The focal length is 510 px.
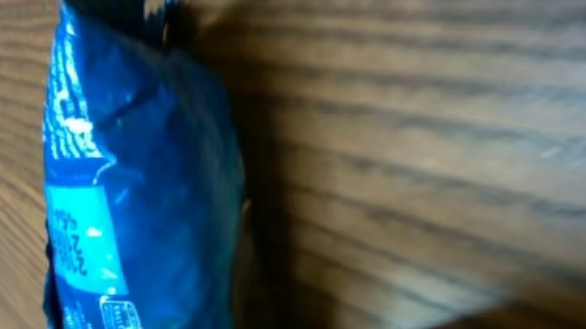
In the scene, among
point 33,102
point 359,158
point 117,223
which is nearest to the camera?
point 117,223

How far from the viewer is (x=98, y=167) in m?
0.074

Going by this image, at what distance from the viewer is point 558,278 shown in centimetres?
8.0

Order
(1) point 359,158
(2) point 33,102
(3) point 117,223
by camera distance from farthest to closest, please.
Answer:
1. (2) point 33,102
2. (1) point 359,158
3. (3) point 117,223

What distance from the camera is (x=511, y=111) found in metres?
0.080

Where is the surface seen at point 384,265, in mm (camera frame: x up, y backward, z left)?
(-19, -98, -17)

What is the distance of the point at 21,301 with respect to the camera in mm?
212

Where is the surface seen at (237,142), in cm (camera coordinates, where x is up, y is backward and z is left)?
(0.5, -11.4, 1.3)

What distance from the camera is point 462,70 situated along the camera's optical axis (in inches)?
3.27

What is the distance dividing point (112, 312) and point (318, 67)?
0.058m

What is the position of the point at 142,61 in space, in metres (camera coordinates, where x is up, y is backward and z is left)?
(0.016, -0.077, 0.023)

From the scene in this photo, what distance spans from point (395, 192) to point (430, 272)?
1.5cm

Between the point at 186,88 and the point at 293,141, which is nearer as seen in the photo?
the point at 186,88

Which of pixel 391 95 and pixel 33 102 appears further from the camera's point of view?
pixel 33 102

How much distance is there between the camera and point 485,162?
8.3 cm

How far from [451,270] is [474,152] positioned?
21mm

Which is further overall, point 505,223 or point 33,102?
point 33,102

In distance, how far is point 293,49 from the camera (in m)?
0.101

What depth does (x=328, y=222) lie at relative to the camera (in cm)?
10.3

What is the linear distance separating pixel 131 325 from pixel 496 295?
0.060 meters

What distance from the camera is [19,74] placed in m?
0.173

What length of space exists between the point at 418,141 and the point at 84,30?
57 mm

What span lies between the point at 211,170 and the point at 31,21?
114 millimetres
